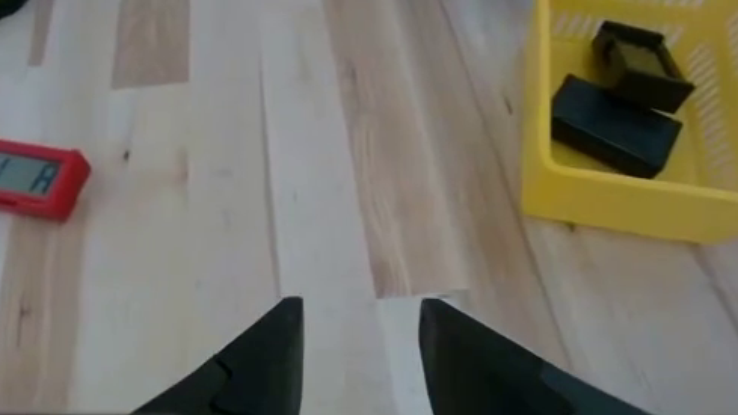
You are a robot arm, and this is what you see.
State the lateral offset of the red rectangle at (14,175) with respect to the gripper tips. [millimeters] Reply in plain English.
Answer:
In the left-right direction, the red rectangle at (14,175) is displaced from the claw by 165 mm to the left.
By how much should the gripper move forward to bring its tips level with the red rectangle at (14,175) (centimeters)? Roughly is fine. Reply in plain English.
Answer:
In the pointing direction, the distance still to close between the jaws and the red rectangle at (14,175) is 15 cm.
